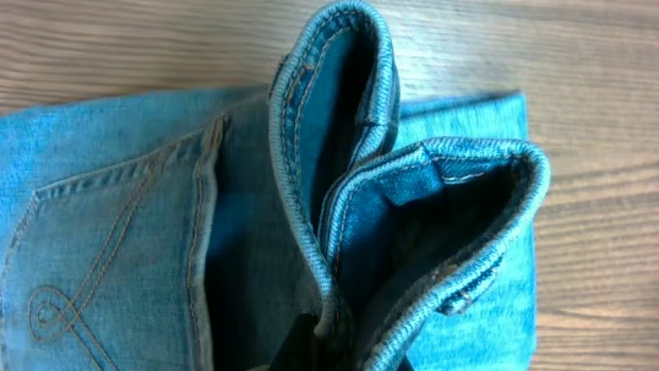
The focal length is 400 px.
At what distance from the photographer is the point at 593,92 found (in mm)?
265

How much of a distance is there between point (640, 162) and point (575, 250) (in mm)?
78

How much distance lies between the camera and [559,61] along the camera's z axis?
0.850 feet

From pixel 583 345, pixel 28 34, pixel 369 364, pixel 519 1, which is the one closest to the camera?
pixel 369 364

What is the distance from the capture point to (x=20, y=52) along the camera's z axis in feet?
0.754

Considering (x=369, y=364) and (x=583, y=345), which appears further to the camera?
(x=583, y=345)

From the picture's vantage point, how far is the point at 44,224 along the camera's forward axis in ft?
0.740

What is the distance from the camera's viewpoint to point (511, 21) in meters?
0.252

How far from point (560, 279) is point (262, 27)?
10.68 inches

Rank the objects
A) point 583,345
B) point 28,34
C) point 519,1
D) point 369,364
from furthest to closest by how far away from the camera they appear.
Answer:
point 583,345
point 519,1
point 28,34
point 369,364

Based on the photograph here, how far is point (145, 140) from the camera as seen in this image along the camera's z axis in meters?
0.232

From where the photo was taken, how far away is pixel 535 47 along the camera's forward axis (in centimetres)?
25.6

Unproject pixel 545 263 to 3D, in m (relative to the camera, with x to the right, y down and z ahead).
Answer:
(0.159, 0.057, 0.283)

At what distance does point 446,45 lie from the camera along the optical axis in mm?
251

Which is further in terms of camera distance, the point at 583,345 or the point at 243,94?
the point at 583,345

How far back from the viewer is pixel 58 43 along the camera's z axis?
231mm

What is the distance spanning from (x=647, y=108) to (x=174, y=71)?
31.6cm

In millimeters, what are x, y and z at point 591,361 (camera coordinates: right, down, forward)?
(208, 141, 302)

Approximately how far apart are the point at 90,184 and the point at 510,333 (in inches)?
10.73

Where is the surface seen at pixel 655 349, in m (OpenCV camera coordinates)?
(0.266, 0.133, 0.306)

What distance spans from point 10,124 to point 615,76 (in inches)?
14.98

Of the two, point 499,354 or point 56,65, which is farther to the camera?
point 499,354

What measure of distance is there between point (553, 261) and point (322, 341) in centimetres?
26.2
